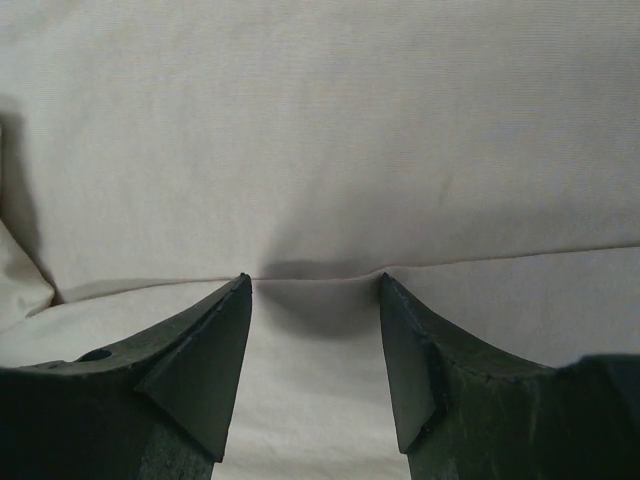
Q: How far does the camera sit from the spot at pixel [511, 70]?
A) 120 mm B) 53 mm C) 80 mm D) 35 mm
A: A
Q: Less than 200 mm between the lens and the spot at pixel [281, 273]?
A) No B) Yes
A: B
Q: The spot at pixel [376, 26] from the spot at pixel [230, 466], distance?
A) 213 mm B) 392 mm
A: A
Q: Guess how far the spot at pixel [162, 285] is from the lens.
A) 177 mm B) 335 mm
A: A
